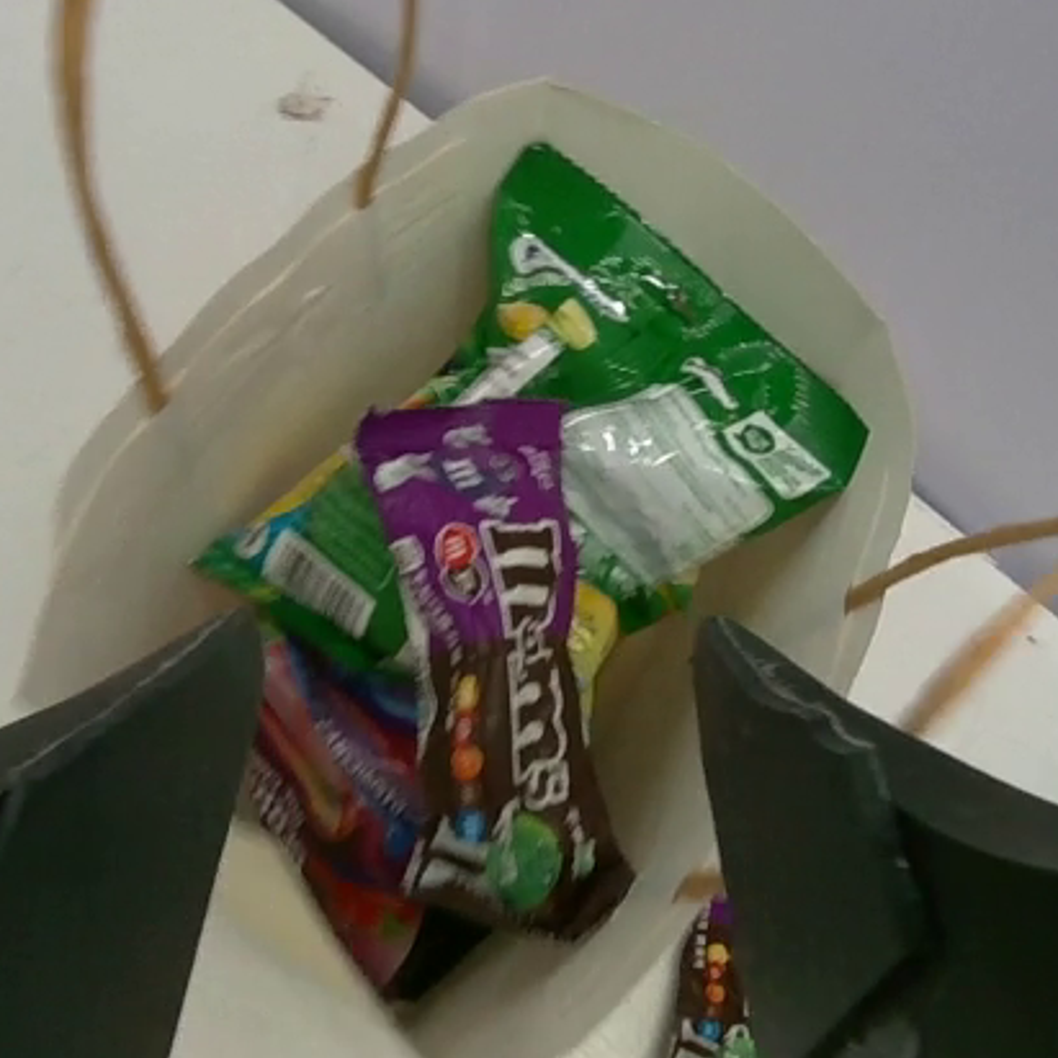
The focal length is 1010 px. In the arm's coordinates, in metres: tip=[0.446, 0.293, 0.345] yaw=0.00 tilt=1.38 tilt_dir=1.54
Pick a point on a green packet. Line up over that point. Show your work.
Green packet: at (704, 436)
Where the gripper would land: (426, 791)
Offset right in the image ≈ 0.069 m
Offset up in the image ≈ 0.094 m
Image right, in the arm's axes = (cos(yaw), sin(yaw)) = (cos(0.00), sin(0.00)) = (1.000, 0.000)
Image up, in the arm's axes = (-sin(yaw), cos(yaw)) = (0.000, 1.000)
Move = offset right * image right + offset up * image up = 0.069 * (1.000, 0.000) + 0.094 * (0.000, 1.000) = (0.069, 0.094) m
Goal = tip + move = (0.446, 0.293) + (0.069, 0.094) = (0.515, 0.387) m
Distance to move = sqrt(0.069^2 + 0.094^2) = 0.117 m
Lined up before the move (within 0.02 m)? 0.117 >= 0.02, so no
